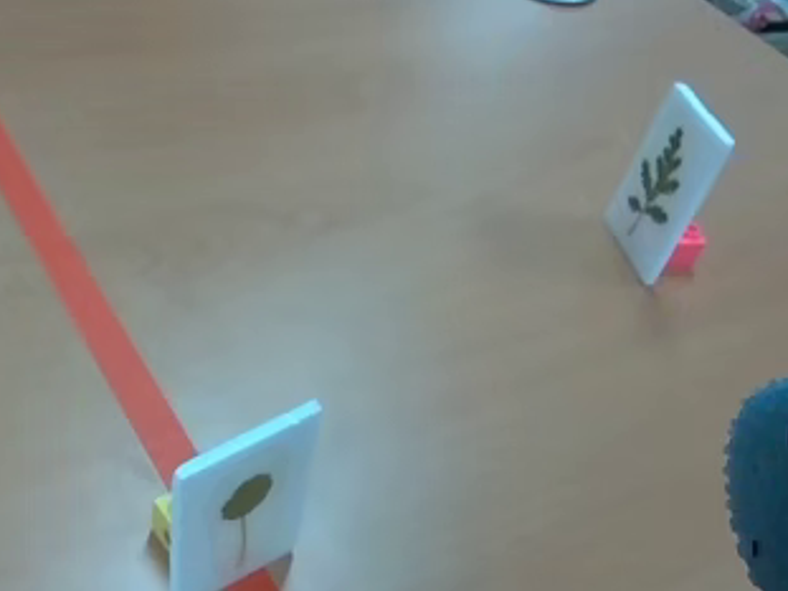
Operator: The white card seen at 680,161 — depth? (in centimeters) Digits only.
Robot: 50
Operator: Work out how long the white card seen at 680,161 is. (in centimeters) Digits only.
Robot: 9
